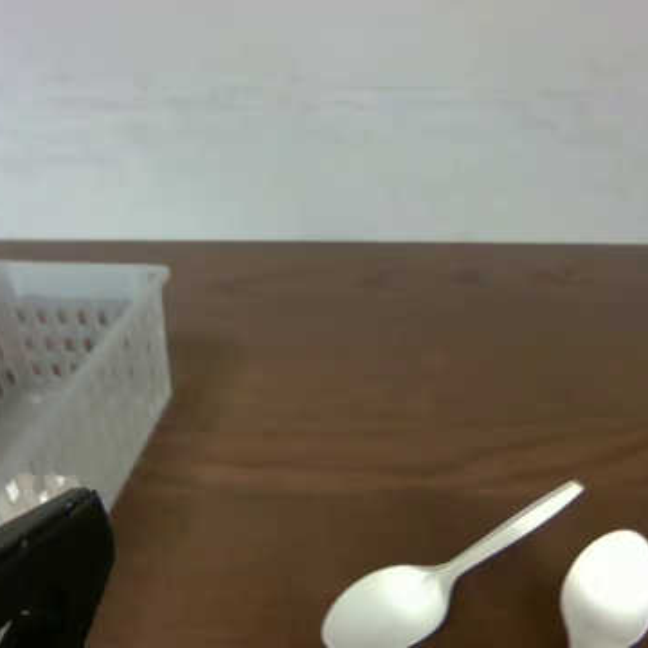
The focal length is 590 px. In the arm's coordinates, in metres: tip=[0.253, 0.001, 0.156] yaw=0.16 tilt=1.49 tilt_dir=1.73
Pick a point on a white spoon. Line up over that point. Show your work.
White spoon: at (387, 612)
Where the gripper would land: below the picture
Offset right in the picture: about 0.004 m
Offset up in the picture: about 0.098 m
Picture right, in the arm's axes = (cos(yaw), sin(yaw)) = (cos(0.16), sin(0.16)) = (0.987, 0.159)
Picture up, in the arm's axes = (-sin(yaw), cos(yaw)) = (-0.159, 0.987)
Move = offset right * picture right + offset up * picture up = 0.004 * (0.987, 0.159) + 0.098 * (-0.159, 0.987) = (-0.012, 0.097) m
New position = tip + move = (0.253, 0.001) + (-0.012, 0.097) = (0.241, 0.098) m
Distance to move = sqrt((-0.012)^2 + 0.097^2) = 0.098 m
Lined up before the move (within 0.02 m)? 0.098 >= 0.02, so no
